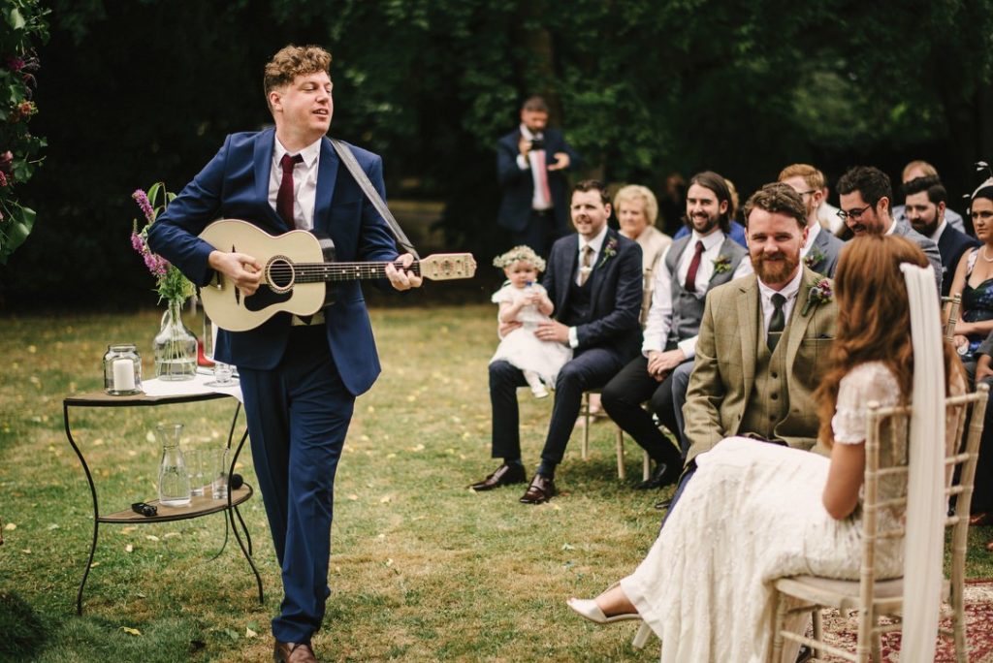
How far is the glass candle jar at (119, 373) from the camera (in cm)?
510.2
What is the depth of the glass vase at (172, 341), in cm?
532.4
